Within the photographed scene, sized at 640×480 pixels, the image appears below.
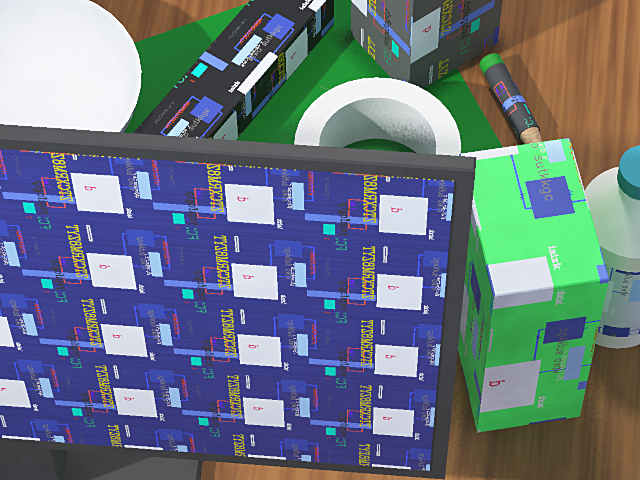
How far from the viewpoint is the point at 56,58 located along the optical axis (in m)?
1.453

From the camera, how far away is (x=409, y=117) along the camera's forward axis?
1.396 m

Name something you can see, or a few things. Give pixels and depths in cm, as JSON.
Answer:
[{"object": "marker", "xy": [510, 99], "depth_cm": 142.8}]

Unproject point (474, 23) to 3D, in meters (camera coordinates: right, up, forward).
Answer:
(0.104, 0.146, 1.429)

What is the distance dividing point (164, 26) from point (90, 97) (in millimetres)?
81

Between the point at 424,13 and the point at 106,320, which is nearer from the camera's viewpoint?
the point at 106,320

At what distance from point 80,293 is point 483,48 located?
498 mm

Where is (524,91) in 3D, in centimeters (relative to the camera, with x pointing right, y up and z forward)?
(14.0, 10.2, 145.0)

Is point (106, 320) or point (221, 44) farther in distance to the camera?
point (221, 44)

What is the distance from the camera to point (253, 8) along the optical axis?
143.9 centimetres

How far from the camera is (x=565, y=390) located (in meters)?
1.284

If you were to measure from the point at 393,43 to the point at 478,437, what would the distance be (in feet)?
0.918

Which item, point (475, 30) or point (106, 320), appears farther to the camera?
point (475, 30)

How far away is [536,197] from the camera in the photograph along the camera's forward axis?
3.943 ft

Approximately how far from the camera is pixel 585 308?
47.19 inches

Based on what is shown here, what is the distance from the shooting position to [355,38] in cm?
147.1

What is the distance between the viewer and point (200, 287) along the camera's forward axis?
1037 mm

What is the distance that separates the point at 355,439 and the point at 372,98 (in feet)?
0.992
